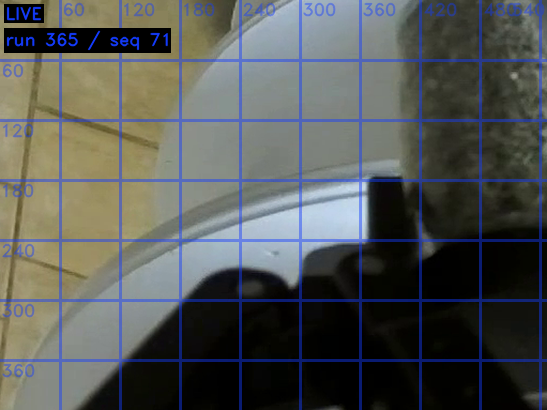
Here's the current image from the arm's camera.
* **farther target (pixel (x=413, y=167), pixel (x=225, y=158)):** pixel (x=225, y=158)
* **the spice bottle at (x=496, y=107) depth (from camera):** 6 inches
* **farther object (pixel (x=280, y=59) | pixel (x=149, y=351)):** pixel (x=280, y=59)
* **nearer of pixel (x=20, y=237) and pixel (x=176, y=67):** pixel (x=176, y=67)
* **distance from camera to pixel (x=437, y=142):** 6 inches
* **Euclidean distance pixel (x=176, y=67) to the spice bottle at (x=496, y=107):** 35 inches
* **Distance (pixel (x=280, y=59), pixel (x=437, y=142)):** 18 inches
